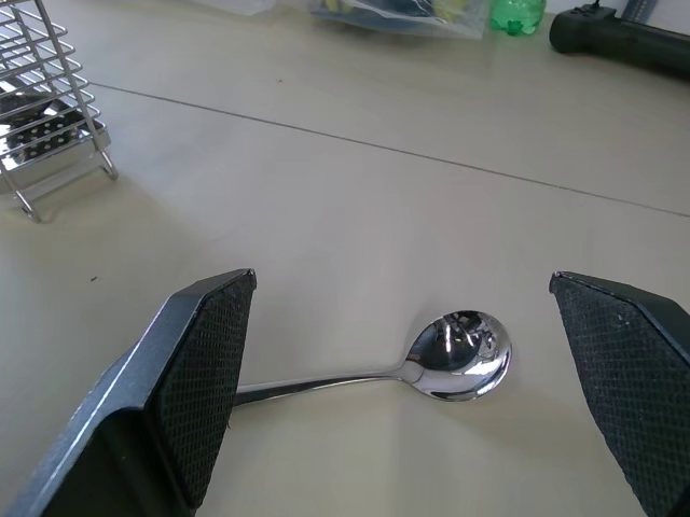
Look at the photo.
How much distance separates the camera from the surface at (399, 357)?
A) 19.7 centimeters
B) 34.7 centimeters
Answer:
A
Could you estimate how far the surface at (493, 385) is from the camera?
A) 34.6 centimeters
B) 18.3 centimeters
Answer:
B
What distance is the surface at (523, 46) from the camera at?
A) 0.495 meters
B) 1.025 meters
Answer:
A
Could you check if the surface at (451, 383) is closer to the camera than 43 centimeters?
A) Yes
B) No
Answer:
A
